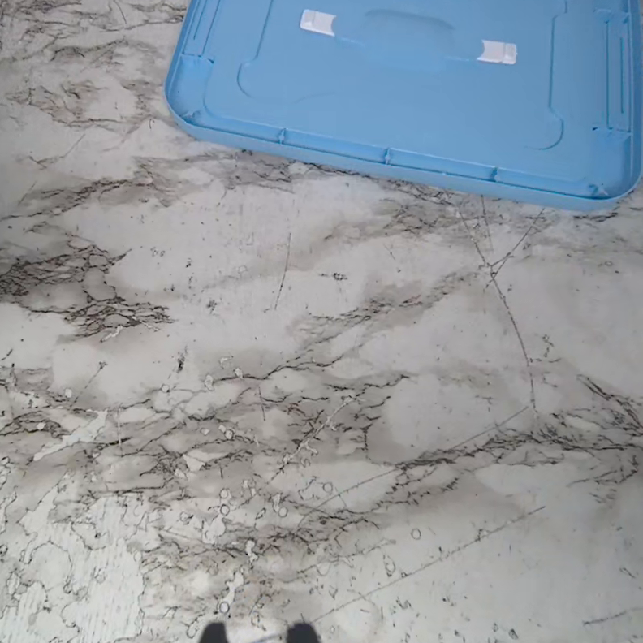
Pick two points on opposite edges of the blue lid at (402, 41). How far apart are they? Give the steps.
Physical span ~ 33.7 cm
Edges: (190, 6), (642, 81)
Span in the image = sqrt((642 - 190)**2 + (81 - 6)**2) = 458 px
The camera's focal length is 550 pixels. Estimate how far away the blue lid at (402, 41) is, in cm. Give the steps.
Distance = focal length * physical span / span in the image = 550 * 33.7 / 458 = 40.5 cm
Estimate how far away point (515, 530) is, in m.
0.303
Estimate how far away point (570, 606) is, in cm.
29.0
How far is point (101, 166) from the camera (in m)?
0.389
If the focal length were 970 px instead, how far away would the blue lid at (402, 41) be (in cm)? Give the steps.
Distance = focal length * physical span / span in the image = 970 * 33.7 / 458 = 71.4 cm
